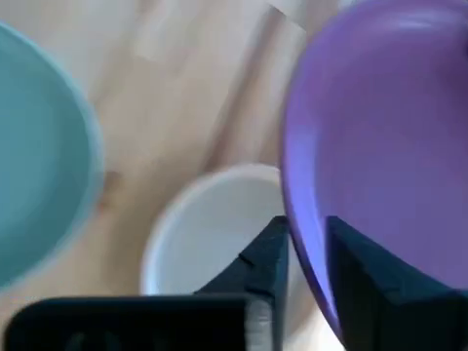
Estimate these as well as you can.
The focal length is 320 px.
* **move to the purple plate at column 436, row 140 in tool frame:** Right by 67 mm / up by 17 mm / forward by 58 mm.
